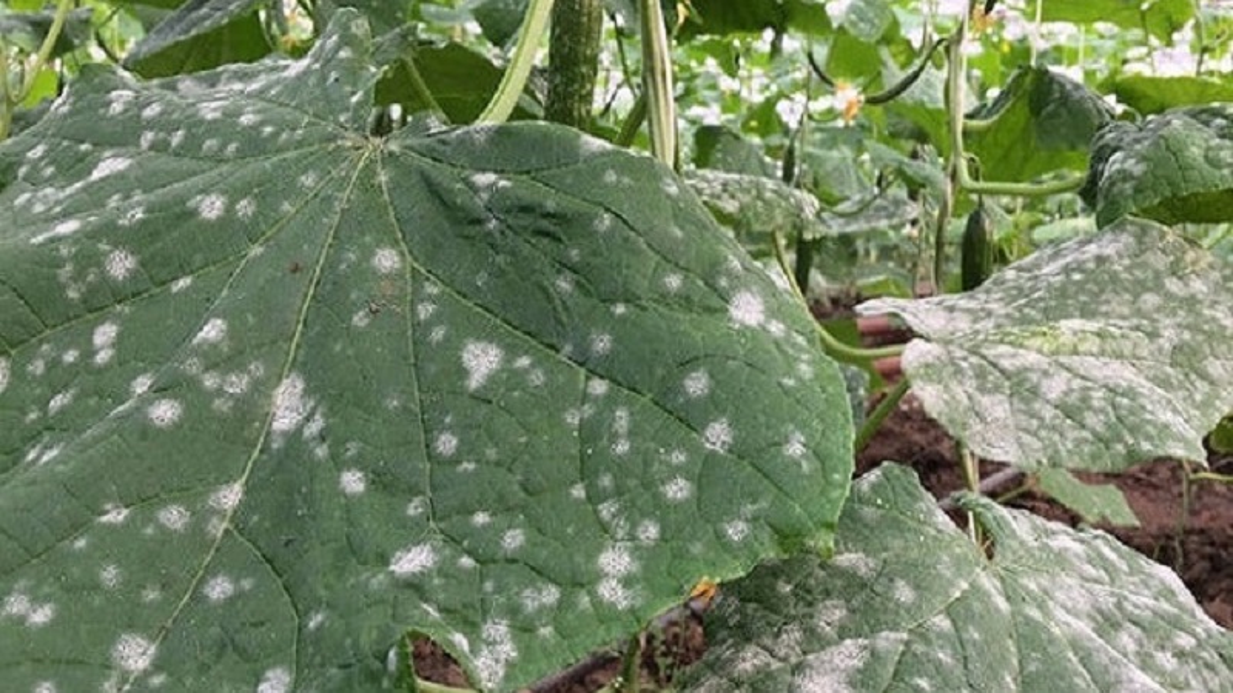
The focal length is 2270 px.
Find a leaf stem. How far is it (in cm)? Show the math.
Pixel: (820, 328)
Edge pixels: (771, 230), (866, 364)
Size in pixels = sqrt((866 - 771)^2 + (364 - 230)^2) = 164 px
Actual size: about 9.6 cm
Distance from the camera = focal length * actual size / size in pixels = 2270 * 9.6 / 164 = 132.9 cm
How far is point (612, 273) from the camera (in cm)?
106.0
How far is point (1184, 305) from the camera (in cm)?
129.7
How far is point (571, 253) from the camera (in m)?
1.066
